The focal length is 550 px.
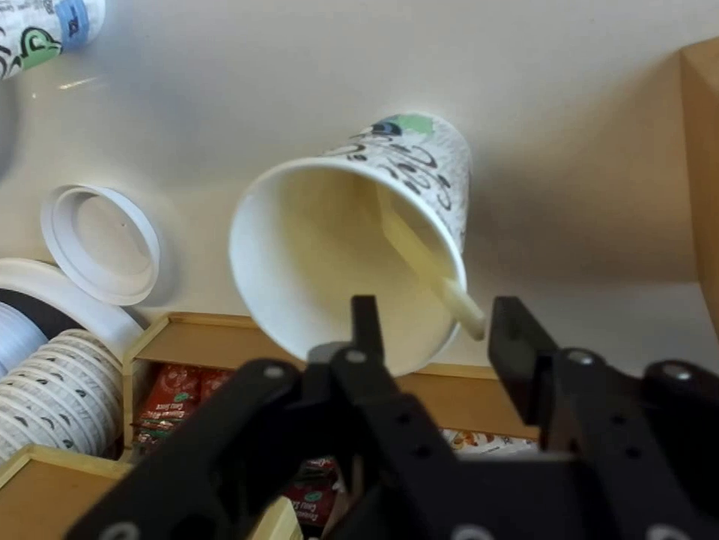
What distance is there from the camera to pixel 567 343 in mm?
311

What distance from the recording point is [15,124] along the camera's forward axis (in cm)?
35.9

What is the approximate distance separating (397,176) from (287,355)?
19.0 centimetres

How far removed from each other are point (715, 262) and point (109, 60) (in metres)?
0.318

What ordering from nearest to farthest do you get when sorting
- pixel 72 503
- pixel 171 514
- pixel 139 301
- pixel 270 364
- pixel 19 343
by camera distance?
1. pixel 171 514
2. pixel 270 364
3. pixel 72 503
4. pixel 139 301
5. pixel 19 343

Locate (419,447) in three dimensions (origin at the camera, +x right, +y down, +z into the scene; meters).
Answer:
(0.010, 0.029, 0.090)

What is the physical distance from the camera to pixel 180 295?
15.44 inches

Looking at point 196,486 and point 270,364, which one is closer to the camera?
point 196,486

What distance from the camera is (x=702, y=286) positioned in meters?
0.264

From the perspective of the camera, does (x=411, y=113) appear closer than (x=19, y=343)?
Yes

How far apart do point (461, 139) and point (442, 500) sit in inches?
8.53

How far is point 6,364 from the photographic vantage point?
16.03 inches

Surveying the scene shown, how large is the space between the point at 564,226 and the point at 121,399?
324 millimetres

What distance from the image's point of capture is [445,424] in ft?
1.004

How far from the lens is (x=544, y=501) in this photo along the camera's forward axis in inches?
3.45

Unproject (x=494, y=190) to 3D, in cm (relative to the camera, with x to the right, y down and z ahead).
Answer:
(6.8, -4.0, 28.0)

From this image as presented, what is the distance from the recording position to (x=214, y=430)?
98 millimetres
